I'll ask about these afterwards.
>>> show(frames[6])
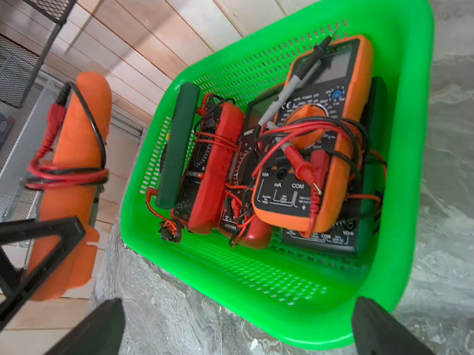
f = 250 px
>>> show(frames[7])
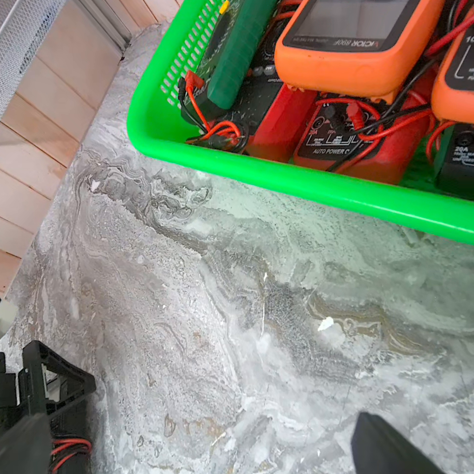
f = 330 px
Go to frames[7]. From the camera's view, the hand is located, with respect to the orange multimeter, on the left.
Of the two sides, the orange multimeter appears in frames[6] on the right.
